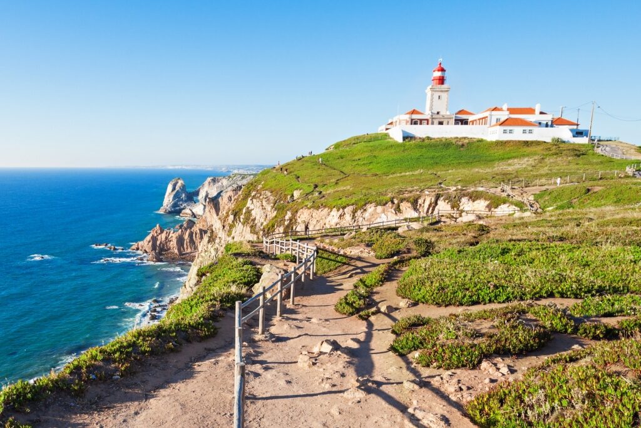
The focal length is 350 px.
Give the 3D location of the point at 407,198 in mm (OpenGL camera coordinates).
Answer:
(10868, 1948, -43188)

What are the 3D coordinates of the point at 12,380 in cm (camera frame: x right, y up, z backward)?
(-2440, -1313, -2747)

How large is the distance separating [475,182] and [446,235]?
24.4 metres

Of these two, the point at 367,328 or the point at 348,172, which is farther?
the point at 348,172

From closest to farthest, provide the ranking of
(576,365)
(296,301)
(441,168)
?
(576,365) < (296,301) < (441,168)

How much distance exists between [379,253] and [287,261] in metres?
6.20

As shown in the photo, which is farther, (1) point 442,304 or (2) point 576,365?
(1) point 442,304

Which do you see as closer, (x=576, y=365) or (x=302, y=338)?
(x=576, y=365)

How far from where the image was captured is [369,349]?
1058 cm

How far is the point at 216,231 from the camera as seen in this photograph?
74938 millimetres

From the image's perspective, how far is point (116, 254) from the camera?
2653 inches

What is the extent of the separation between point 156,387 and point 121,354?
168 cm

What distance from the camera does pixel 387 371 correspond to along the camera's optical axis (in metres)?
9.11

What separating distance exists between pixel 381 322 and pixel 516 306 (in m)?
4.51

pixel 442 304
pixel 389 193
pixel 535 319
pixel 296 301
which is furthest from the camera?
pixel 389 193

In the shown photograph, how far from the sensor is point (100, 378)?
27.7 ft

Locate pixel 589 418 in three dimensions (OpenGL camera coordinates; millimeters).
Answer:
(4487, -3408, -5777)

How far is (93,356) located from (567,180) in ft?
159

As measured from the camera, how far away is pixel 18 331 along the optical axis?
1416 inches

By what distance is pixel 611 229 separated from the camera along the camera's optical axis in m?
20.1

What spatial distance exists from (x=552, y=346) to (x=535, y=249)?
10.1 m

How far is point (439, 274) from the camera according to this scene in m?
15.4

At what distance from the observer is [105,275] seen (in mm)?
54656
